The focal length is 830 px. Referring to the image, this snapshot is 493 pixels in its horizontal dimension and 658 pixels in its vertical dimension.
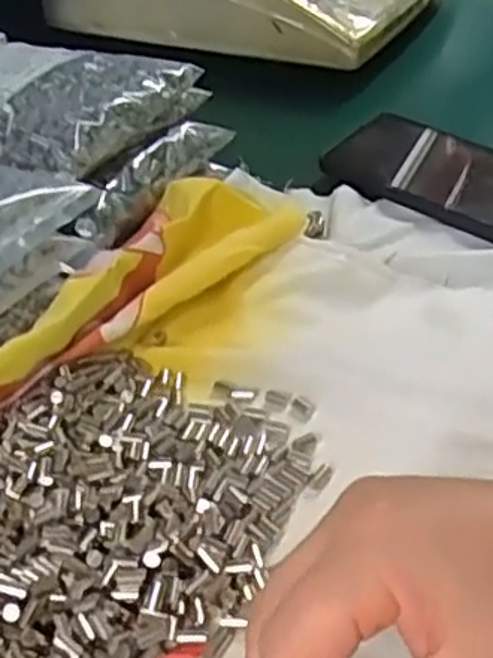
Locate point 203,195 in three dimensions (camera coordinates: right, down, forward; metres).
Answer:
(-0.024, -0.076, 0.469)

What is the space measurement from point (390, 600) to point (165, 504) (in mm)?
152

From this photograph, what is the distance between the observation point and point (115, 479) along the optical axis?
1.203ft

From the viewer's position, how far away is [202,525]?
1.127ft

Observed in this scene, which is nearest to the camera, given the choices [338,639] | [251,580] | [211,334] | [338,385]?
[338,639]

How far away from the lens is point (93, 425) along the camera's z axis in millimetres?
394

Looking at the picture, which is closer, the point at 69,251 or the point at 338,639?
the point at 338,639

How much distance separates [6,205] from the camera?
38.2 cm

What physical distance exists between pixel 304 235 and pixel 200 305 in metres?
0.07

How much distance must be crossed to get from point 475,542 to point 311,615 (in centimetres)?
4.7

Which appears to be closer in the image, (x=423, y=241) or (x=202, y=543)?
(x=202, y=543)

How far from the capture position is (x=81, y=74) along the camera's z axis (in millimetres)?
481

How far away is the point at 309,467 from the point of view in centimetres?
36.8

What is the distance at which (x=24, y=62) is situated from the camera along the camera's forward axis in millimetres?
488

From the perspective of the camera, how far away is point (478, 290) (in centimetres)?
44.7

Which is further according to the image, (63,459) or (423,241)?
(423,241)

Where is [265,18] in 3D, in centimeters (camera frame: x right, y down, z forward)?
(1.5, -25.3, 65.7)

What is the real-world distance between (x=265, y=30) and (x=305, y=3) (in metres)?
0.04

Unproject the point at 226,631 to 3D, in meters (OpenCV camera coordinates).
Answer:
(-0.007, 0.109, 0.316)

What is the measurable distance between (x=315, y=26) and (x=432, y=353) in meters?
0.35

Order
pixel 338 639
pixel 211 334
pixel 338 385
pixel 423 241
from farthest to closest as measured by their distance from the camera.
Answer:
pixel 423 241 → pixel 211 334 → pixel 338 385 → pixel 338 639

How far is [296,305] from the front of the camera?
0.45m

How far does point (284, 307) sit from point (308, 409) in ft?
0.24
